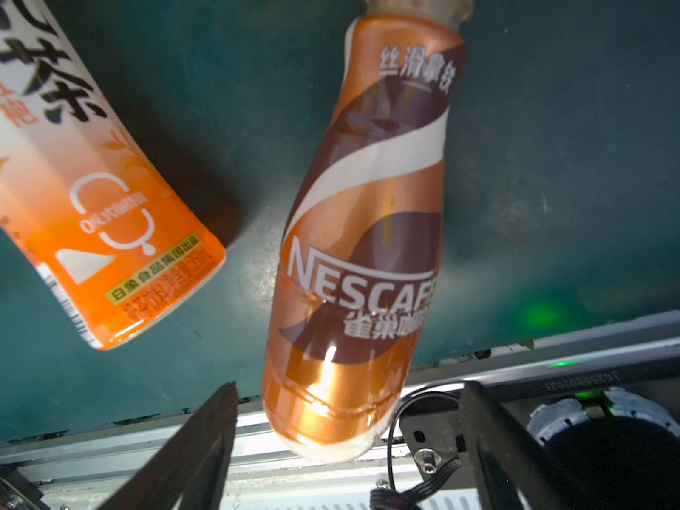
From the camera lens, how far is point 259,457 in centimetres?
23.1

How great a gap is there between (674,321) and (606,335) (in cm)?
2.7

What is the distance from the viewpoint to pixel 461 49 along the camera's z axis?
0.244 ft

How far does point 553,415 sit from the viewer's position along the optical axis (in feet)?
0.482

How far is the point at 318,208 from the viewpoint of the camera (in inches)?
3.36

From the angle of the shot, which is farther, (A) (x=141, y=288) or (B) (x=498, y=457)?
(A) (x=141, y=288)

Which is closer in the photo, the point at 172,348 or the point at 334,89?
the point at 334,89

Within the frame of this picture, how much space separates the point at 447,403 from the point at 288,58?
182mm

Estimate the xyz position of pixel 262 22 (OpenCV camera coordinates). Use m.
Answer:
(-0.030, -0.083, 0.104)

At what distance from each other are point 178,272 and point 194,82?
0.075 m

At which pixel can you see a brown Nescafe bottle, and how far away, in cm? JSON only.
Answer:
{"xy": [367, 247], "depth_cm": 8.2}

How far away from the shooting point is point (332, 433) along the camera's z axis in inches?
4.01

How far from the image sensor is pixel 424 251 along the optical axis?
87 mm

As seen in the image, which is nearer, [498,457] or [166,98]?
[498,457]

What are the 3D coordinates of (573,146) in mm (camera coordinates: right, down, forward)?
(90, -39, 106)

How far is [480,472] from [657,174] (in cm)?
12.1

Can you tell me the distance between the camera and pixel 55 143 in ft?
0.300

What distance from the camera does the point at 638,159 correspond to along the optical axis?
0.104m
